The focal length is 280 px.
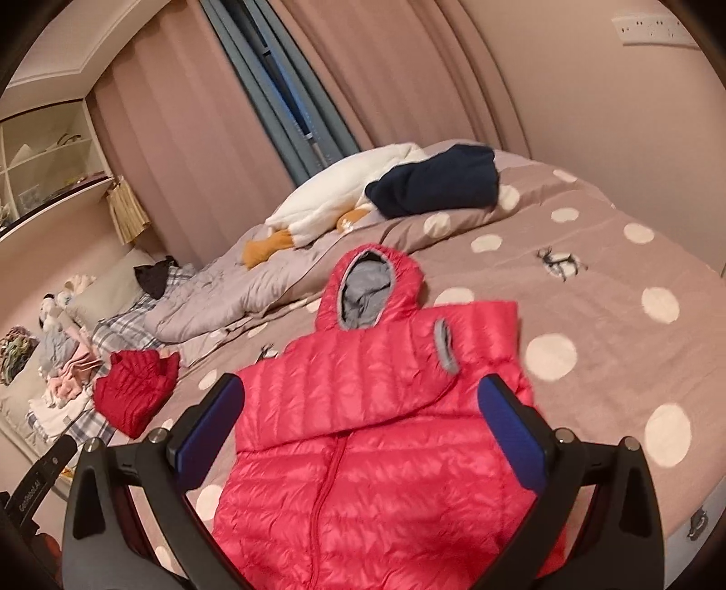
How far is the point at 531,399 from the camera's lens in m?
0.218

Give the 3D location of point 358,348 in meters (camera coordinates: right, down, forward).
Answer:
(-0.007, 0.065, 0.345)

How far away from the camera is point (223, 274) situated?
1.119 metres

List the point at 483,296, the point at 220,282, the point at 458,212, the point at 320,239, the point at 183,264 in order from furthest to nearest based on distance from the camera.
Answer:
the point at 183,264
the point at 220,282
the point at 320,239
the point at 458,212
the point at 483,296

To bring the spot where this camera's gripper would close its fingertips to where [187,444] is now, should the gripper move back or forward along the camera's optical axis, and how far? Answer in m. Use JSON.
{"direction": "back", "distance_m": 0.068}

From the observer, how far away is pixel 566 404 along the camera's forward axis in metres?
0.211

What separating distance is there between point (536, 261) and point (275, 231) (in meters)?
0.750

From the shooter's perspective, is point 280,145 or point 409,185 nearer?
point 409,185

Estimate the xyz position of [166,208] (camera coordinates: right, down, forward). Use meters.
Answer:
(-1.213, -0.540, 1.330)

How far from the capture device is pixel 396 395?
282mm

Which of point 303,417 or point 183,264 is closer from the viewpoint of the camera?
point 303,417

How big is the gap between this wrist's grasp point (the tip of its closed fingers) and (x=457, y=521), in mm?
167

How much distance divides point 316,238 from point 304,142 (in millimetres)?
704

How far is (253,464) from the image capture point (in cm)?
29.0

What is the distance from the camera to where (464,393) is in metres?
0.253

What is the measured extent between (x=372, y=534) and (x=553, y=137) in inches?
56.35

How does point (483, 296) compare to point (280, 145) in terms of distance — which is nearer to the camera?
point (483, 296)

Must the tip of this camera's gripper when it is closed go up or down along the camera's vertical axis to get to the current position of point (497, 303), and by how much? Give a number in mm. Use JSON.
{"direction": "up", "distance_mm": 28}

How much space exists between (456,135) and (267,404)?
4.459ft

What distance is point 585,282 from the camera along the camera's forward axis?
0.996 feet

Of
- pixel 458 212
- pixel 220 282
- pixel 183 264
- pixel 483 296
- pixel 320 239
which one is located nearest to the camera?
pixel 483 296

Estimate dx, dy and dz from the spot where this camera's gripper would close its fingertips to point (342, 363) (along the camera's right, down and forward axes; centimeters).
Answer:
(-2.7, 4.7, 20.8)

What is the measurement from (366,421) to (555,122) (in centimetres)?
131.1

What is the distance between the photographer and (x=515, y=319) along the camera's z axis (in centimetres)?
28.8

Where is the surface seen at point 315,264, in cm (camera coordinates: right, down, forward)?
(-11.0, -7.3, 62.4)

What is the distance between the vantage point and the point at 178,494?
0.043m

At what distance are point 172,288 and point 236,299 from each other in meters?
0.750
